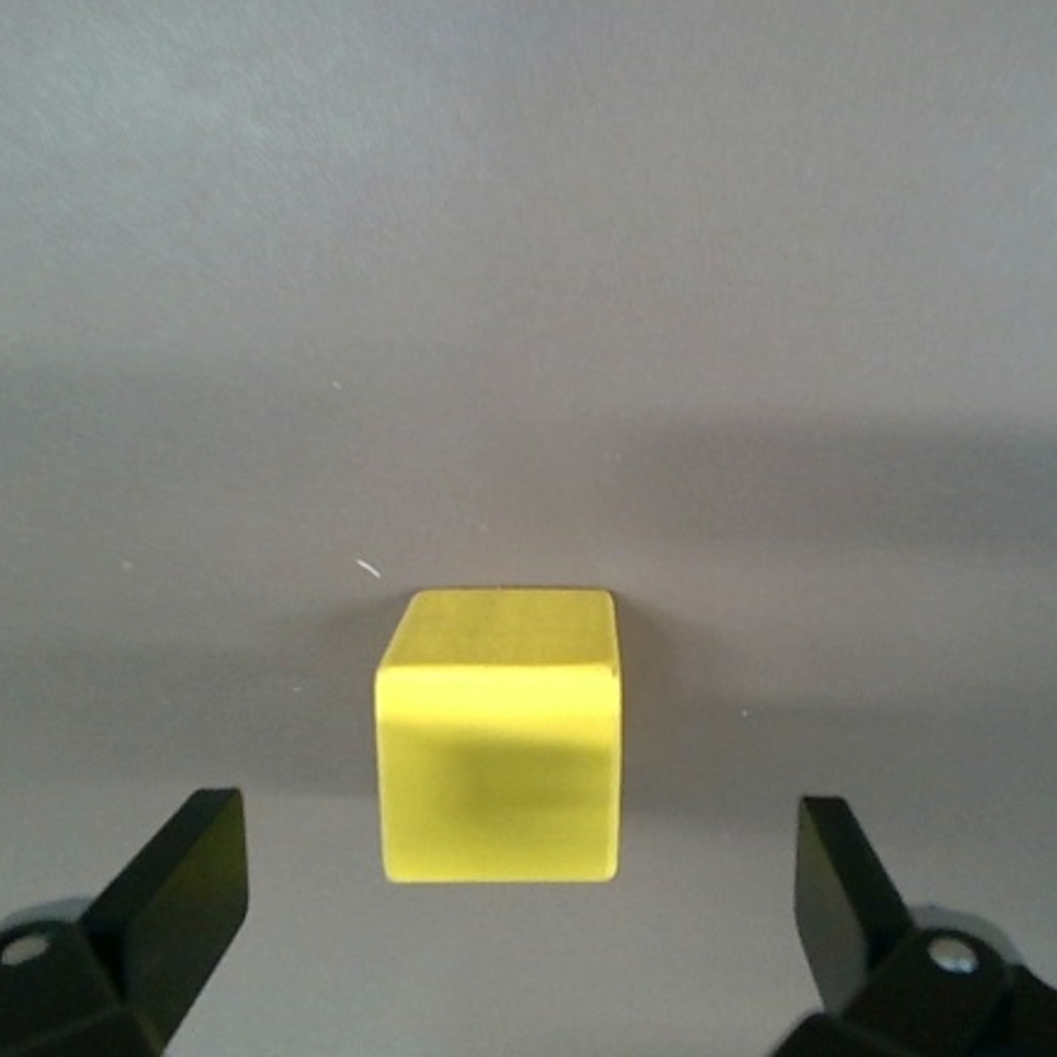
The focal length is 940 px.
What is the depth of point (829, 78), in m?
0.208
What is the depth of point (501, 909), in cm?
25.8
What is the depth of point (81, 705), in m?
0.246
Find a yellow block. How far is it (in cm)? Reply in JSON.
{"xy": [496, 681], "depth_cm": 19.1}
